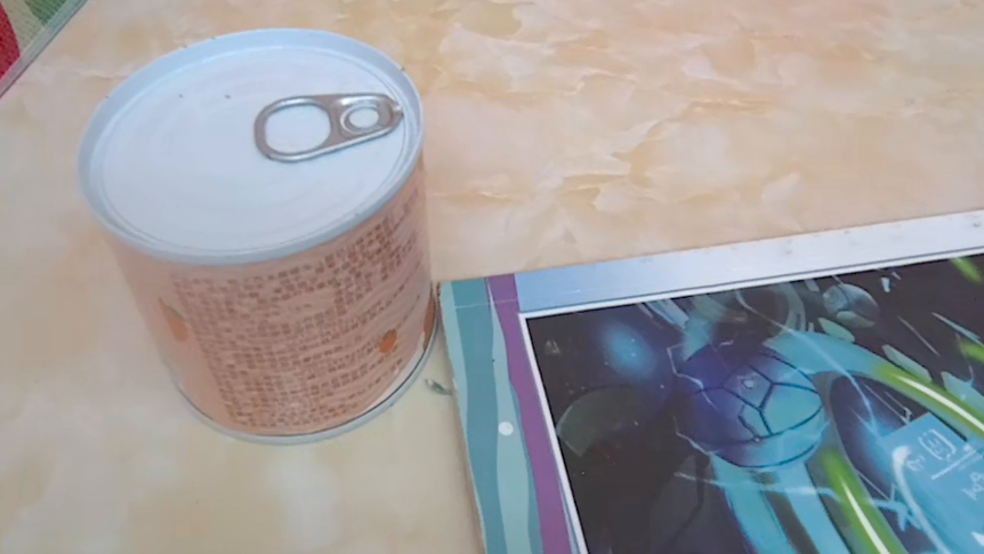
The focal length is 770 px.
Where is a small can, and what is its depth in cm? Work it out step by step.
Position in the image: (253, 154)
Endpoints: (202, 44), (377, 408)
Span in the image = √((377 - 202)² + (408 - 44)²) = 404 px
True span ≈ 9.3 cm
Distance = focal length · true span / span in the image = 770 · 9.3 / 404 = 17.7 cm
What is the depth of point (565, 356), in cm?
19.9
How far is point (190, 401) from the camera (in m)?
0.20
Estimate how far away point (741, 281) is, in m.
0.22
